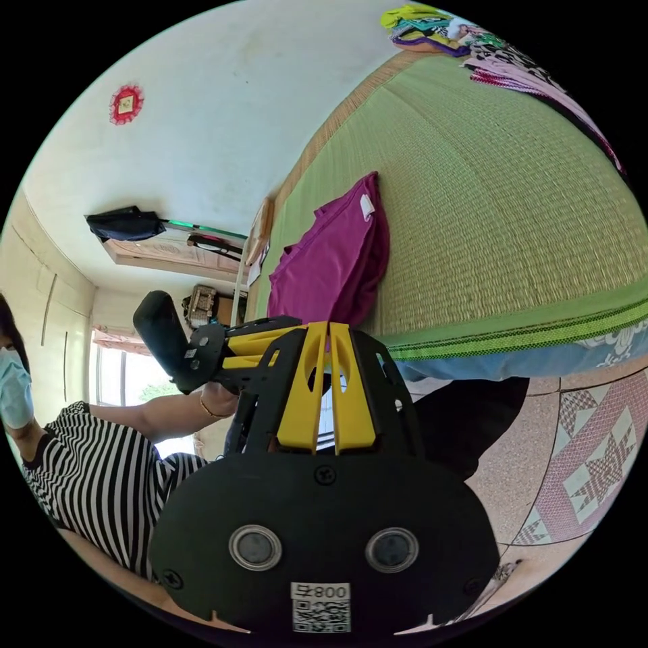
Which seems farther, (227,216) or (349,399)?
(227,216)

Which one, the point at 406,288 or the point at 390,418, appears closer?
the point at 390,418

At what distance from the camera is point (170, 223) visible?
1.017 m

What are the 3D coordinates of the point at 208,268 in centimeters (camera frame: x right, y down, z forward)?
(-140.9, -75.2, 192.8)

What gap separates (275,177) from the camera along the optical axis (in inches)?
32.97

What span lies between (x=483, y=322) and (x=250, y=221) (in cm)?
149.2

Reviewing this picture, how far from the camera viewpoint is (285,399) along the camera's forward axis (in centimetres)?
7.3

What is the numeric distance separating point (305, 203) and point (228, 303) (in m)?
2.237

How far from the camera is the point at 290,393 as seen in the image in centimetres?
7.5

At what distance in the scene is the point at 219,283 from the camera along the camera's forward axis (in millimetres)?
2113

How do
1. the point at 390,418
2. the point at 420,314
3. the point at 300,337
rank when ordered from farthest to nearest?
the point at 420,314
the point at 300,337
the point at 390,418

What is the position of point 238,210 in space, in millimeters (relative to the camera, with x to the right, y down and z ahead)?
(-606, -833, 1070)

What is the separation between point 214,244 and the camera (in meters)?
1.261

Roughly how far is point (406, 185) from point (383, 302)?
18.2 centimetres

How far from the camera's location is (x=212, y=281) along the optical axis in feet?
6.728

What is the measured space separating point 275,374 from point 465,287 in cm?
17.6

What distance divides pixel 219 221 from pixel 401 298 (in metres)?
1.508

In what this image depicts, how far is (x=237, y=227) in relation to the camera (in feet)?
4.062

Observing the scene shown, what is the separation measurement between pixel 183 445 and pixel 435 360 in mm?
3794

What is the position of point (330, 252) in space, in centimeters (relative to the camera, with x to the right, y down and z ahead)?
(0.9, -15.6, 35.7)

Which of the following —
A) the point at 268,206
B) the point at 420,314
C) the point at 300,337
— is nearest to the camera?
the point at 300,337

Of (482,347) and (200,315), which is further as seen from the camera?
(200,315)

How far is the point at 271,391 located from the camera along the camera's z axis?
7.5 cm
